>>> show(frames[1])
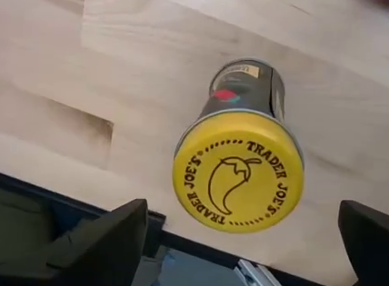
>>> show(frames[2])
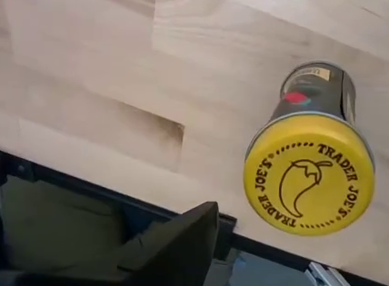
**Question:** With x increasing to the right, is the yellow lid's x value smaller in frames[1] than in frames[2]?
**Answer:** Yes.

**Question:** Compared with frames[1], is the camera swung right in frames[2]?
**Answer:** No.

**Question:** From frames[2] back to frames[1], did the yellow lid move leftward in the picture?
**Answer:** Yes.

